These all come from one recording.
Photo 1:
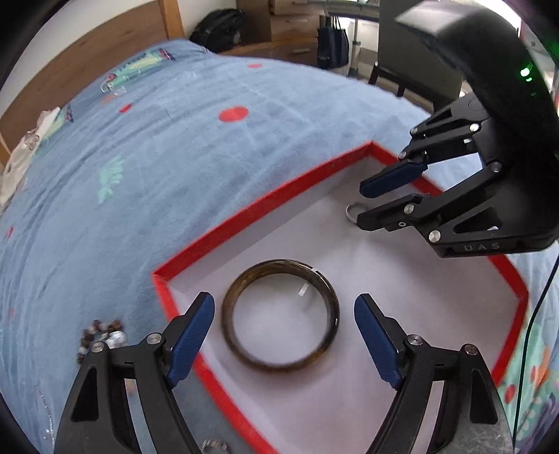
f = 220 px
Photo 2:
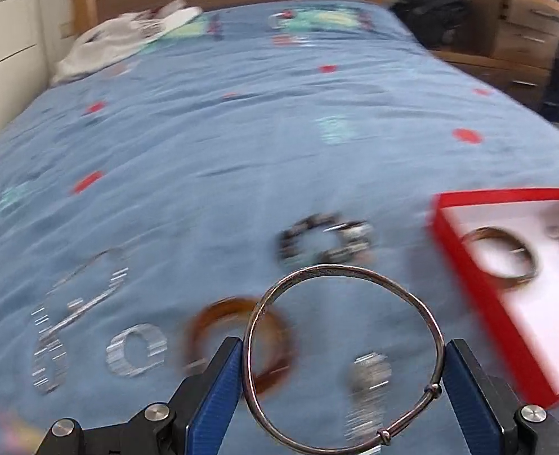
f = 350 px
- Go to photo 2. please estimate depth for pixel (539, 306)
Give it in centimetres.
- 22 centimetres
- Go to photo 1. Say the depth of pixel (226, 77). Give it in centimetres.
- 37 centimetres
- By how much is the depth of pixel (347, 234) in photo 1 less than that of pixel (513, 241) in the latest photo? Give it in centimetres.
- 12 centimetres
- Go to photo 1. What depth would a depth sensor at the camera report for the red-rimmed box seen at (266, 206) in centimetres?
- 14 centimetres
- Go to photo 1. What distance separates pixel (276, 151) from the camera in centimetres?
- 21 centimetres
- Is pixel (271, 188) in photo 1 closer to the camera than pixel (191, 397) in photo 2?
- no
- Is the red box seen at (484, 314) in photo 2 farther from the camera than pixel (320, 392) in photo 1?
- yes
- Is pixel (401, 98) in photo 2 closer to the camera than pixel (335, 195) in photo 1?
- no
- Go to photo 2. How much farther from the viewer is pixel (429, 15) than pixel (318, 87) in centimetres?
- 66 centimetres
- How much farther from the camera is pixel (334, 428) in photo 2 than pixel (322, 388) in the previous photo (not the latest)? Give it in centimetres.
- 7 centimetres
